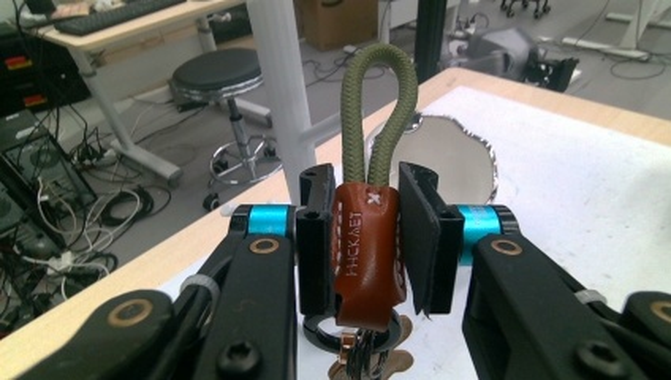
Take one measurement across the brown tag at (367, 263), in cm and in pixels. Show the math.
True size ≈ 4.0 cm
Edges: (361, 184), (372, 328)
Size in the image = √((372 − 361)² + (328 − 184)²) = 144 px
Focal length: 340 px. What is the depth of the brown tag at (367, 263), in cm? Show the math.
Distance from the camera = focal length × true size / size in the image = 340 × 4.0 / 144 = 9.4 cm
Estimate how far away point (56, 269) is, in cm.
115.1
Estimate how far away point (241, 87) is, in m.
1.034
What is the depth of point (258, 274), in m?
0.065
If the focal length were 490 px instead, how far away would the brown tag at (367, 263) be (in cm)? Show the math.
Distance from the camera = focal length × true size / size in the image = 490 × 4.0 / 144 = 13.6 cm
